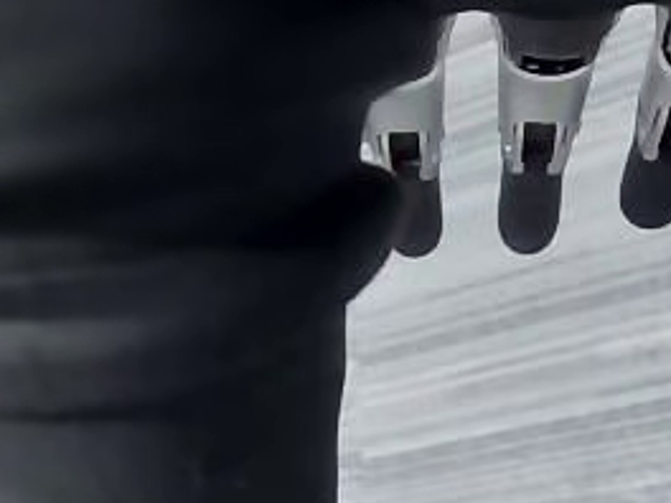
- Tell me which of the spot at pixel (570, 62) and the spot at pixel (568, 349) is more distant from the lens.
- The spot at pixel (568, 349).
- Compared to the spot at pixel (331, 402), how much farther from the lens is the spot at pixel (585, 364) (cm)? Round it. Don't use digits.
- Fifty-six centimetres.
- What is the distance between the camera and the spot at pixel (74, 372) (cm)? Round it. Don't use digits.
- Six centimetres.
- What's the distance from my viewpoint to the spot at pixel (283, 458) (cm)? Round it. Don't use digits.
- Six centimetres.
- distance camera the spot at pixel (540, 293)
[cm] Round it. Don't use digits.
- Sixty-eight centimetres.
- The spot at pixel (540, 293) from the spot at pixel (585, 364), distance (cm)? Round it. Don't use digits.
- Eight centimetres.
